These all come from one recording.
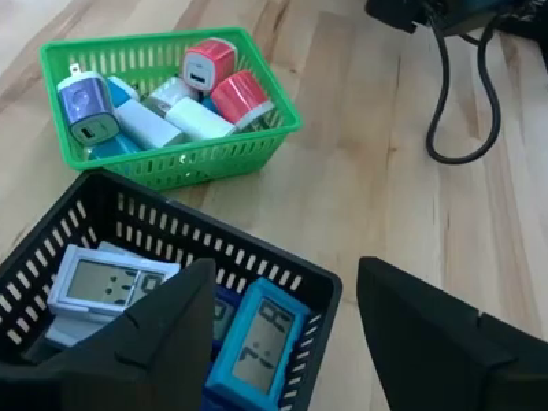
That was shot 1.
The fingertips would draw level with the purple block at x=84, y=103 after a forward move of 6.7 inches.
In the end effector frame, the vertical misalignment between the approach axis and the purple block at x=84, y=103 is 0.7 inches up.
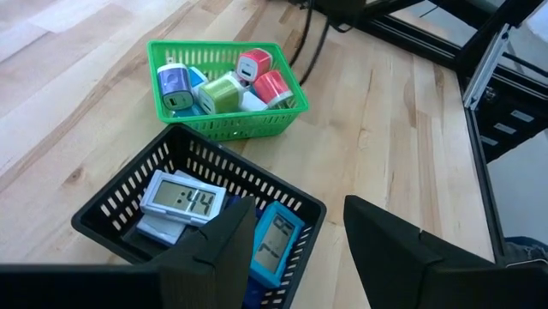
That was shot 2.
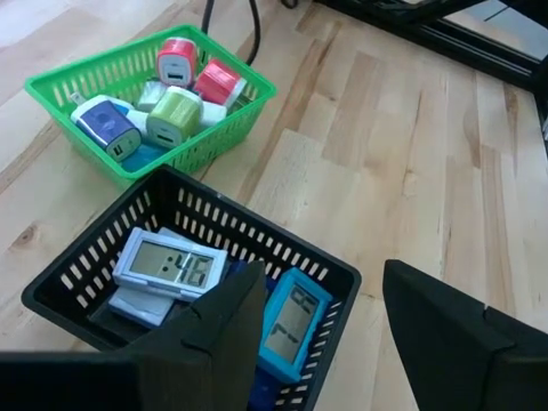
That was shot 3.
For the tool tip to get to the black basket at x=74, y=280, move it 5.2 inches to the left, 2.1 inches down and 3.3 inches forward.
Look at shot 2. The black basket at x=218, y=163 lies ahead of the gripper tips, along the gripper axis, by 5.9 inches.
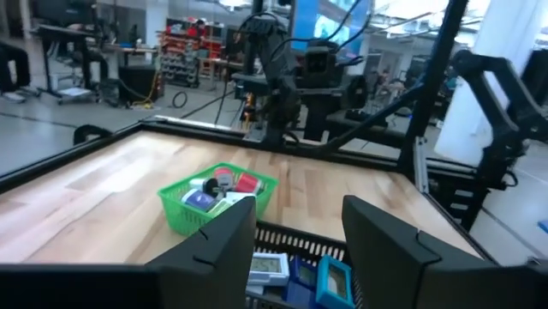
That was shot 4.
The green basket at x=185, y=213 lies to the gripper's left.
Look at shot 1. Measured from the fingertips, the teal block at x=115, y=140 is 8.4 inches away.
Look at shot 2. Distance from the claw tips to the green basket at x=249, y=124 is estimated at 7.7 inches.
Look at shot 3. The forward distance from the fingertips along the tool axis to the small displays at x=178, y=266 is 4.3 inches.
